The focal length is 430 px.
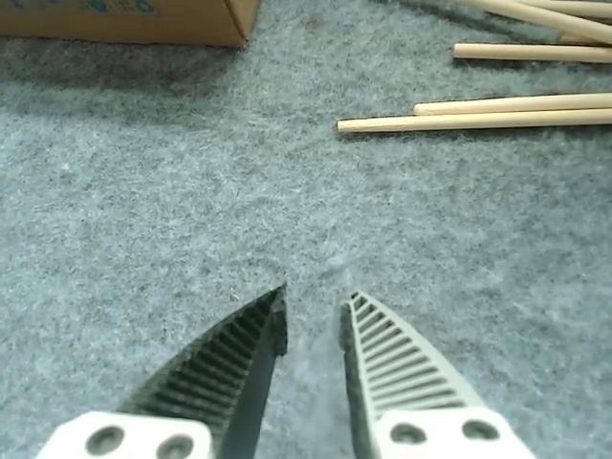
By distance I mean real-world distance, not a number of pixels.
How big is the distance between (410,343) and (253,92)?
0.446ft

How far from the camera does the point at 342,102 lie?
0.182 meters

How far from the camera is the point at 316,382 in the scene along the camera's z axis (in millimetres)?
152

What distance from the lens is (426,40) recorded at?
0.602 feet

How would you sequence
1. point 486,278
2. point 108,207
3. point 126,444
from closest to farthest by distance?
1. point 126,444
2. point 486,278
3. point 108,207

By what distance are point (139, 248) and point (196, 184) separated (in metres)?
0.035

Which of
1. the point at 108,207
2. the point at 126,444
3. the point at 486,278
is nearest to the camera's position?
the point at 126,444

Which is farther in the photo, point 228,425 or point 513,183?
point 513,183

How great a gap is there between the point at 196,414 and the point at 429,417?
0.142 ft

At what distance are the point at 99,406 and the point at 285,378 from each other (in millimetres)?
72

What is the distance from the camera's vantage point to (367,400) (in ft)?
0.265

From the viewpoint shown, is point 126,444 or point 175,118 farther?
point 175,118

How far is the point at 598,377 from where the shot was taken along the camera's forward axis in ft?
0.456

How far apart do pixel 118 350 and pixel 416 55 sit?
170 mm

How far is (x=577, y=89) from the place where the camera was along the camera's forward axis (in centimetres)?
16.7

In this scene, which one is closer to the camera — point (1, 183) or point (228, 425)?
point (228, 425)

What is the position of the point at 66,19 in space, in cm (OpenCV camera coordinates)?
(-11.1, -9.7, 20.0)

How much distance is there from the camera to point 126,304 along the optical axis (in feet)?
0.568

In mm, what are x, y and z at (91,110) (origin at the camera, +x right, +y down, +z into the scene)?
(-101, -56, 203)

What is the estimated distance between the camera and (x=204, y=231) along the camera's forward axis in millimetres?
176

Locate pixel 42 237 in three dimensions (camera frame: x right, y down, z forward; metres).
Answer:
(-0.115, 0.004, 0.188)

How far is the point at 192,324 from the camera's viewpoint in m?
0.166

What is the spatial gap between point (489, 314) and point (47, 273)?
176 mm
